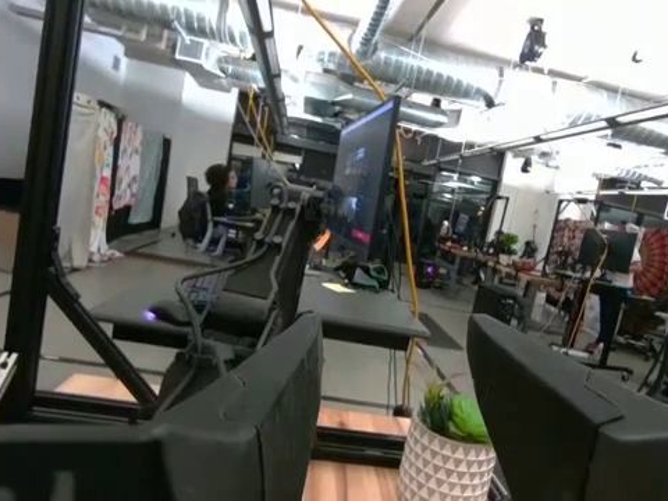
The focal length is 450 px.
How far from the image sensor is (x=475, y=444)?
598 mm

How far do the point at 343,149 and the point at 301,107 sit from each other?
411.4cm

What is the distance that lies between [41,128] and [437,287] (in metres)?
5.43

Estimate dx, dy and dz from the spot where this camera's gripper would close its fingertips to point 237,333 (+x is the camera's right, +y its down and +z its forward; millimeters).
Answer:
(-121, 71, 390)

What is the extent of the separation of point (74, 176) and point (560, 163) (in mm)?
5322

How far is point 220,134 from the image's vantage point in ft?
17.85

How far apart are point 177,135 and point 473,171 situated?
360.9cm

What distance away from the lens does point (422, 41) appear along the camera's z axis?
13.999ft

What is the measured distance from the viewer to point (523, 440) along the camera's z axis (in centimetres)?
7.6

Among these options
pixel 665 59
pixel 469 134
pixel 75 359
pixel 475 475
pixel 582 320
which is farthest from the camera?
pixel 469 134

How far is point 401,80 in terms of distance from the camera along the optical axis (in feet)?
15.00

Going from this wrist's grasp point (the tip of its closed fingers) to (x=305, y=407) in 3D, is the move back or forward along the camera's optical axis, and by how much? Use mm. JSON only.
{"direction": "back", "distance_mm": 23}

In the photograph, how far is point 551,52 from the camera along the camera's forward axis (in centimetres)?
396.4

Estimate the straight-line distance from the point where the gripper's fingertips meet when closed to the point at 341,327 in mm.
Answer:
947

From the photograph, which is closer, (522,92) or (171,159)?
(522,92)

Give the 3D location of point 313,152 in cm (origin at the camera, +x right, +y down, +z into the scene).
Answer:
(-23.2, -116.5, 538.4)

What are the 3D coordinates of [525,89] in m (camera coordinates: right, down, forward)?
(1.907, -1.601, 4.376)

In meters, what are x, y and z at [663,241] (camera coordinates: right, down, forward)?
(3.281, -0.091, 4.280)

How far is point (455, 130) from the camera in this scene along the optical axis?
5.35 metres

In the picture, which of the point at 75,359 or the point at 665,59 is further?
the point at 665,59

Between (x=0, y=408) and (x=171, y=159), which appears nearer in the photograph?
(x=0, y=408)

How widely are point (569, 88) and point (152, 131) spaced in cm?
460.8

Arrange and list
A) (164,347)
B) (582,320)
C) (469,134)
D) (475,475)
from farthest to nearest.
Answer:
(469,134)
(582,320)
(164,347)
(475,475)

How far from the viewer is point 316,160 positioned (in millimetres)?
5393

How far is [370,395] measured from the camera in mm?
2918

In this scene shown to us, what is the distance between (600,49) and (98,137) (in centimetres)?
485.0

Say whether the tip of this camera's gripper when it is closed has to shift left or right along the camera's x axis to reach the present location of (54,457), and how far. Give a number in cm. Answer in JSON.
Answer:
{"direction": "left", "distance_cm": 3.8}
